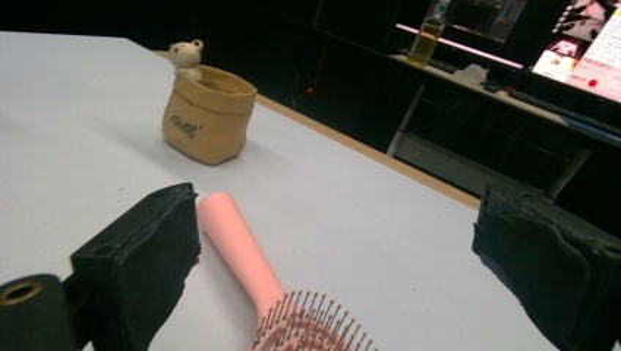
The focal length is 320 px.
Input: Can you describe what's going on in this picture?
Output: A black two-fingered gripper is reaching over a white table where a pink hairbrush lies between its fingers. Farther back stands a tan sack-shaped pot with a small white animal figure on its rim. Behind the table it's dark, with a bottle of yellowish liquid and a lit screen on another surface.
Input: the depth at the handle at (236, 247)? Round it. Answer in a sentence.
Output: The depth of the handle at (236, 247) is 8 inches.
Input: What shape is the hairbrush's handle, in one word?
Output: Cylindrical
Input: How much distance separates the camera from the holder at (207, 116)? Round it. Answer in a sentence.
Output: Measured from the camera, the holder at (207, 116) is 11 inches away.
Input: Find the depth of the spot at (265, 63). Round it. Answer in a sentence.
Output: The image puts the spot at (265, 63) at a depth of 70 inches.
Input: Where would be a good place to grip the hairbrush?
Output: Around its smooth handle
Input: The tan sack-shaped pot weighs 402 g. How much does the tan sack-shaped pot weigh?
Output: 402 g
